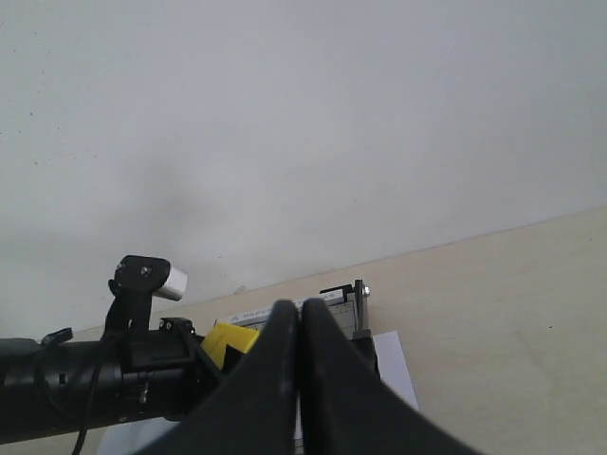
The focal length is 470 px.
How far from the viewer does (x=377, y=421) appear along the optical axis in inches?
2.64

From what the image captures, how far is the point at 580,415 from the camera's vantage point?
36.3 cm

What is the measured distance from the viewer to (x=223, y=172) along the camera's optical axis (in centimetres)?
65.8

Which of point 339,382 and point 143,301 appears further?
point 143,301

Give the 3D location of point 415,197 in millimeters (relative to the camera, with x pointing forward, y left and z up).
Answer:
(653, -158, 14)

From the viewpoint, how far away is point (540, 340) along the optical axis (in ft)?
1.477

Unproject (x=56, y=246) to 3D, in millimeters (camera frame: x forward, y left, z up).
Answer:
(727, 379, -61)

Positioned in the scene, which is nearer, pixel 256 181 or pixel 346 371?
pixel 346 371

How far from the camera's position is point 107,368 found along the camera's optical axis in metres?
0.304

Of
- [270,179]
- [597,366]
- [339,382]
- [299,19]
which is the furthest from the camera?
[270,179]

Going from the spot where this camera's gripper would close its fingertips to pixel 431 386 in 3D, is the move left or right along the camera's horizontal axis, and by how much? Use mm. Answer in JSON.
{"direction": "right", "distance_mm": 121}

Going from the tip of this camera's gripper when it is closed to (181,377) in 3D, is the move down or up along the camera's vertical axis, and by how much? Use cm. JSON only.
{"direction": "down", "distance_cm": 8.5}

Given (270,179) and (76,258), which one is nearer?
(270,179)

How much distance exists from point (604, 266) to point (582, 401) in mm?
203

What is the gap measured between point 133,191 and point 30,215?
169 mm

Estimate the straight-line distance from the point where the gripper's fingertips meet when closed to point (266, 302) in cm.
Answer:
57.4

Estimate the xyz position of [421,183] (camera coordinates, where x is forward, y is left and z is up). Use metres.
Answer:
(0.644, -0.164, 0.033)

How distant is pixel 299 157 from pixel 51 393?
0.427 m

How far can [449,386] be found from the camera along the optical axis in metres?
0.433

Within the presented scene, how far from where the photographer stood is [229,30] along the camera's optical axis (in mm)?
583

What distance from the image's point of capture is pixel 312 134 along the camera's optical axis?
2.057ft

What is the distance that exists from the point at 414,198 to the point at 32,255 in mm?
590

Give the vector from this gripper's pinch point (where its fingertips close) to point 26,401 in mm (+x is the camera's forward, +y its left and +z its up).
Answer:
(157, 162, -82)

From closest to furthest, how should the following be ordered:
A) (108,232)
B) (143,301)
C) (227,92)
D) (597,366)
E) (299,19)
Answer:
(143,301) → (597,366) → (299,19) → (227,92) → (108,232)

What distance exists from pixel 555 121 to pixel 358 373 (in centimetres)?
61.9

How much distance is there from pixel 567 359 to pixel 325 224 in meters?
0.348

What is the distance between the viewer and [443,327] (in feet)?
1.678
